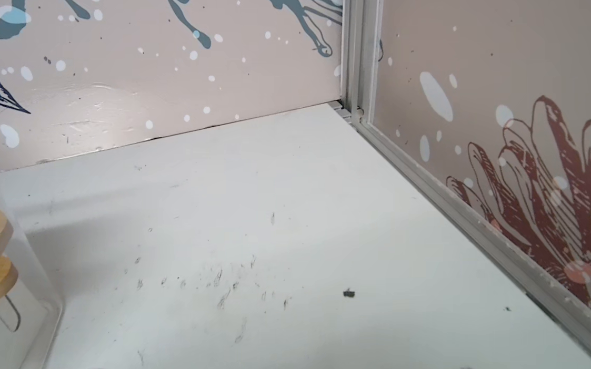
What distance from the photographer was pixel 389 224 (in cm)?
31.4

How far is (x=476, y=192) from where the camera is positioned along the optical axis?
0.400 m

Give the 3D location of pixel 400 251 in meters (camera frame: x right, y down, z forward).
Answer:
(0.082, 0.050, 0.287)

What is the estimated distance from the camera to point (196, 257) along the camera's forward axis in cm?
28.8

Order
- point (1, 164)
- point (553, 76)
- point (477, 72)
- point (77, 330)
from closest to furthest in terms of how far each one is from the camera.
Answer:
point (77, 330), point (553, 76), point (477, 72), point (1, 164)

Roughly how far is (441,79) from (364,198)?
0.178m

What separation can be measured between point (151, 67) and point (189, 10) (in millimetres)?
86

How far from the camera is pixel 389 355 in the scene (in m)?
0.220

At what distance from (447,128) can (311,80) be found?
0.220m

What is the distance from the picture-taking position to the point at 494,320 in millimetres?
237

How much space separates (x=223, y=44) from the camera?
1.612 ft

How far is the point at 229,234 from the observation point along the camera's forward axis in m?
0.308

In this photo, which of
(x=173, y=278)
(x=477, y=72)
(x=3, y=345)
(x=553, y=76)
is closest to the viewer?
(x=3, y=345)

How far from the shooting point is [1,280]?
168 millimetres

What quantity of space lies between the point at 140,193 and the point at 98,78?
0.627 feet

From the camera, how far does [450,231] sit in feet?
0.996

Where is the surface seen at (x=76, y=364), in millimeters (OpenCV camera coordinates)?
(-139, 106, 215)

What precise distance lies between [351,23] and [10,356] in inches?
20.19

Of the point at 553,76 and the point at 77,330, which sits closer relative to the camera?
the point at 77,330

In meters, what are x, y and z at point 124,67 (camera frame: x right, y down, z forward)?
(-0.226, -0.144, 0.455)

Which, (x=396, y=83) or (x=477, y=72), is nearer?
(x=477, y=72)

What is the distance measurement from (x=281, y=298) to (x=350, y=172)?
6.57 inches

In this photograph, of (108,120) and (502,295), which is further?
(108,120)
